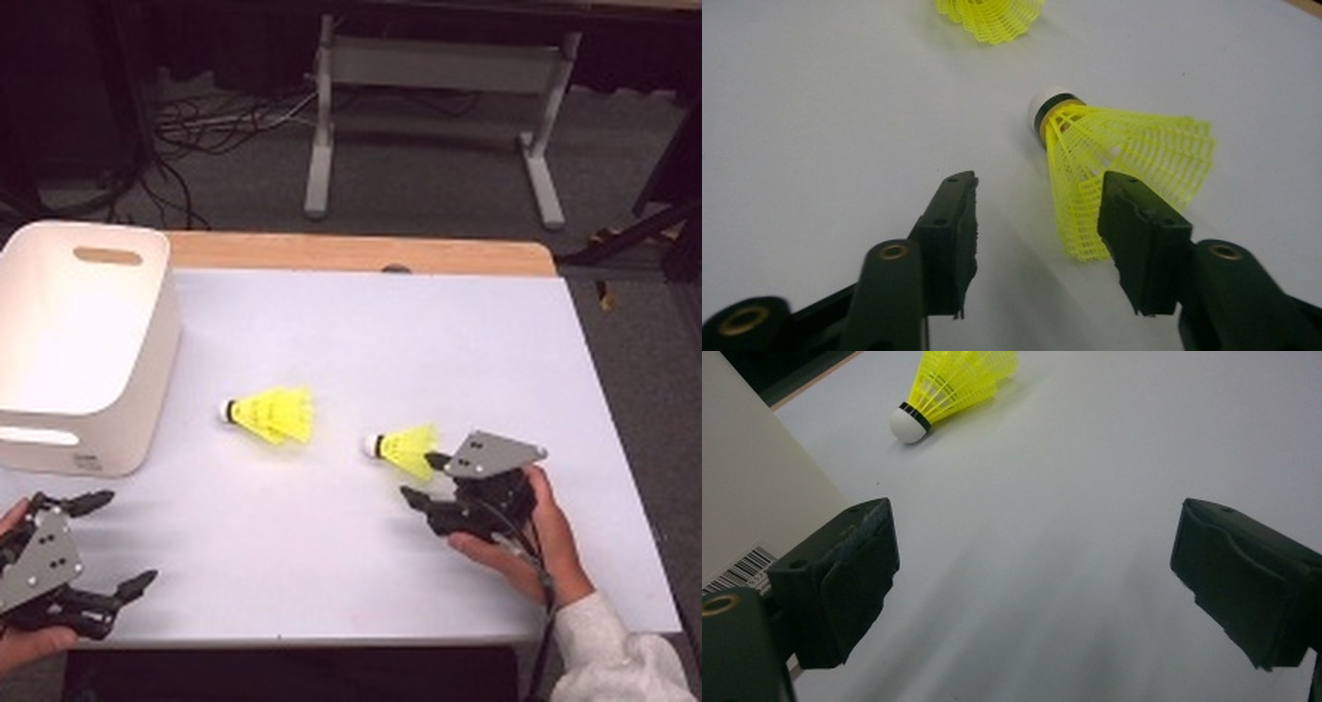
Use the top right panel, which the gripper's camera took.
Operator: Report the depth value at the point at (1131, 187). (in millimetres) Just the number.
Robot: 86
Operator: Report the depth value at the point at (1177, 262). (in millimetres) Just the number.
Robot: 70
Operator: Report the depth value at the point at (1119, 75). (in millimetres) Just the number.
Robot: 204
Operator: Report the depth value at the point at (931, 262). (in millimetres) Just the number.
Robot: 72
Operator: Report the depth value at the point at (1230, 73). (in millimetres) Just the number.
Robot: 218
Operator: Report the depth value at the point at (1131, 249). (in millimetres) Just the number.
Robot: 78
